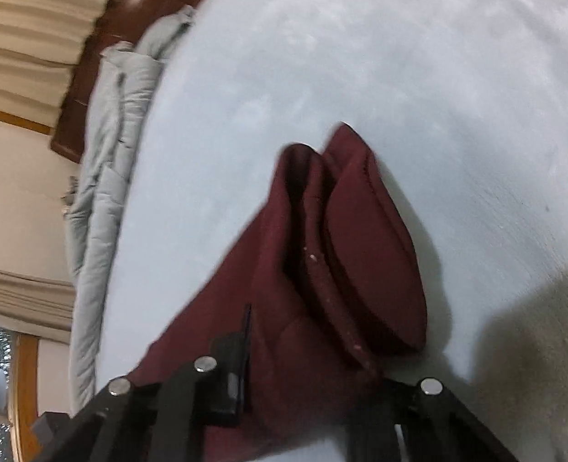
<question>Quick one: the spot at pixel column 487, row 409 or the spot at pixel column 70, row 255, which is farther out from the camera?</question>
<answer>spot at pixel column 70, row 255</answer>
<question>the spot at pixel column 210, row 60 further from lens than the spot at pixel column 236, row 71
Reply YES or NO.</question>
<answer>YES</answer>
<question>what depth is the spot at pixel column 80, row 201 at
Report lengths in cm. Round it. Digits only.</question>
<answer>99</answer>
<question>What distance separates the spot at pixel column 131, row 49 from the camera, in cm? Round it. Digits only.</question>
<answer>115</answer>
